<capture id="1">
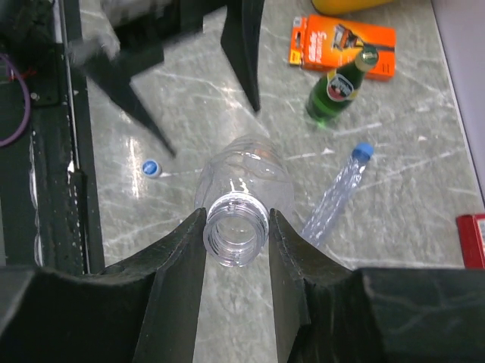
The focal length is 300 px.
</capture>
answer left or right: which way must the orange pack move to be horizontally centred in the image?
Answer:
left
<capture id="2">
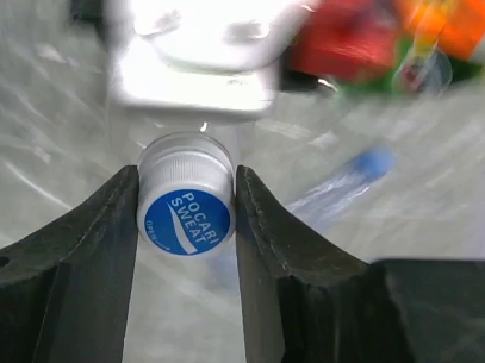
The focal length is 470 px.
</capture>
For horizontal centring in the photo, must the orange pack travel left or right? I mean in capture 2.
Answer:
left
